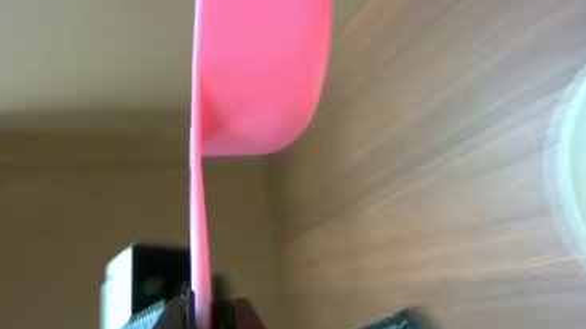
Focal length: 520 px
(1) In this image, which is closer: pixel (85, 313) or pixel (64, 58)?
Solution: Looks like pixel (64, 58).
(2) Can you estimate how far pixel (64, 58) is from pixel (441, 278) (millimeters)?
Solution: I get 584 millimeters.
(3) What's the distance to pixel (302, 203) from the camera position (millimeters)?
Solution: About 951 millimeters from the camera.
